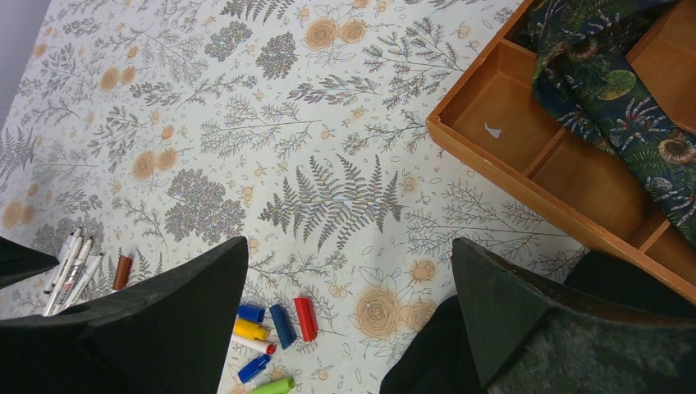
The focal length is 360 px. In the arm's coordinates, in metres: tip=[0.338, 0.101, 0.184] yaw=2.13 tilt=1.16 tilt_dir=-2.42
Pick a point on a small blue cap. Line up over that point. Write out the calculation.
Small blue cap: at (252, 313)
Going straight down, the gripper lands at: (425, 267)
Offset right in the picture: about -0.170 m
Offset up in the picture: about -0.042 m
Picture right, in the arm's axes = (cos(yaw), sin(yaw)) = (cos(2.13), sin(2.13)) = (-0.531, 0.848)
Picture up, in the arm's axes = (-sin(yaw), cos(yaw)) = (-0.848, -0.531)
Move = offset right * picture right + offset up * picture up = -0.170 * (-0.531, 0.848) + (-0.042) * (-0.848, -0.531) = (0.126, -0.122) m
Goal = tip + move = (0.338, 0.101) + (0.126, -0.122) = (0.464, -0.021) m
Distance to move = sqrt(0.126^2 + (-0.122)^2) = 0.175 m
Lined up already (within 0.02 m)? 0.175 >= 0.02, so no
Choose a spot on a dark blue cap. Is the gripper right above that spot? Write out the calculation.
Dark blue cap: at (286, 332)
Going straight down, the gripper lands at: (425, 267)
Offset right in the picture: about -0.133 m
Offset up in the picture: about -0.057 m
Picture right, in the arm's axes = (cos(yaw), sin(yaw)) = (cos(2.13), sin(2.13)) = (-0.531, 0.848)
Picture up, in the arm's axes = (-sin(yaw), cos(yaw)) = (-0.848, -0.531)
Move = offset right * picture right + offset up * picture up = -0.133 * (-0.531, 0.848) + (-0.057) * (-0.848, -0.531) = (0.119, -0.083) m
Goal = tip + move = (0.338, 0.101) + (0.119, -0.083) = (0.457, 0.018) m
Distance to move = sqrt(0.119^2 + (-0.083)^2) = 0.145 m
Lined up (within 0.02 m)? 0.145 >= 0.02, so no
